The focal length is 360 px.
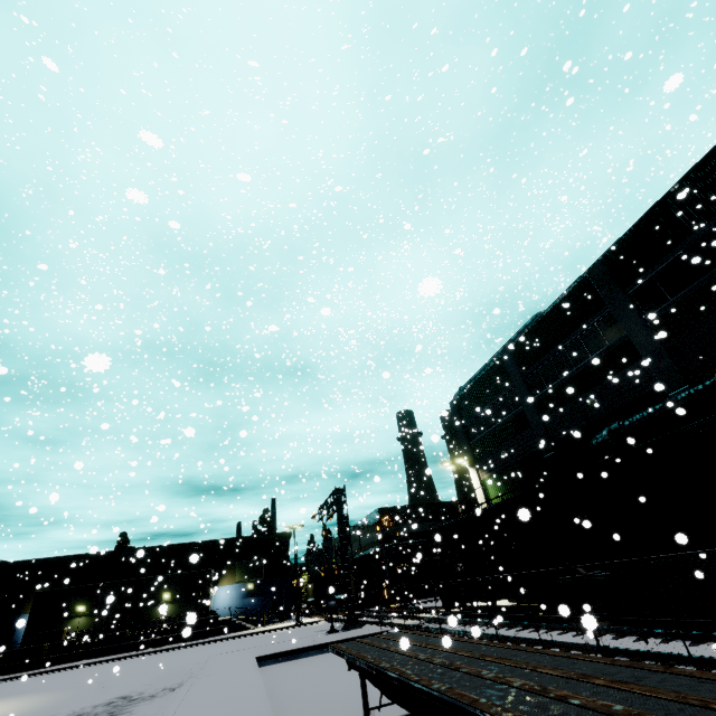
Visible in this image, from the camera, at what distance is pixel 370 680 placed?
7195mm

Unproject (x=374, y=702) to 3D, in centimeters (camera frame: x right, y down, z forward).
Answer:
(45, 962, 1002)

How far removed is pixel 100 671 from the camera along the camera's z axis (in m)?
25.7

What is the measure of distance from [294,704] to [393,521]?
29697 mm

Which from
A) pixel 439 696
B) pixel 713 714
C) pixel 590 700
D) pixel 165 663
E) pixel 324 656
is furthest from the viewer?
pixel 165 663

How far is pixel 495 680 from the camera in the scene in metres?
4.13

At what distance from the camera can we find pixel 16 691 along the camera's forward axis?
22.2 m

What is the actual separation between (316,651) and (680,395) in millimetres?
22430

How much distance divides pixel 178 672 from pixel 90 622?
90.2 ft

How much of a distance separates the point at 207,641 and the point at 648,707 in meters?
42.4

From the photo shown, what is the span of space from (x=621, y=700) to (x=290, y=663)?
20176 mm

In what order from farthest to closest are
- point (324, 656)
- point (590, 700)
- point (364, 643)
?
point (324, 656) → point (364, 643) → point (590, 700)

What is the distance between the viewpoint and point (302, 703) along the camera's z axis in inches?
433

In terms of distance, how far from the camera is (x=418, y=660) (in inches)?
229

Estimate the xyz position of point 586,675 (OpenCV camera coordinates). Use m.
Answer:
(2.44, 3.38, 3.82)

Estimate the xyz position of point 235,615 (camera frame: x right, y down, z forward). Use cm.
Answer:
(-1608, 3385, 4700)

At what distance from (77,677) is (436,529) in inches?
1048

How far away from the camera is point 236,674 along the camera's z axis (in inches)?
572

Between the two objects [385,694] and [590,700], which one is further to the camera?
[385,694]

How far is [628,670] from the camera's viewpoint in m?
3.80

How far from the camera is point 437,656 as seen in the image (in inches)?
233

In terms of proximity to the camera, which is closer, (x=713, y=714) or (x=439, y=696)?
(x=713, y=714)

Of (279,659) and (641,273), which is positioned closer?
(641,273)
